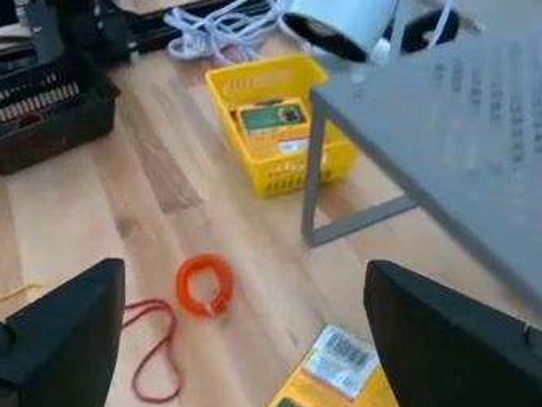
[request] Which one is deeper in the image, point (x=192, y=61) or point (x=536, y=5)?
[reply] point (x=536, y=5)
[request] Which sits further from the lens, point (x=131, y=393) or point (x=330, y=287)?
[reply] point (x=330, y=287)
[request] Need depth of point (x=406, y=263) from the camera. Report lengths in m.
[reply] approximately 0.441 m
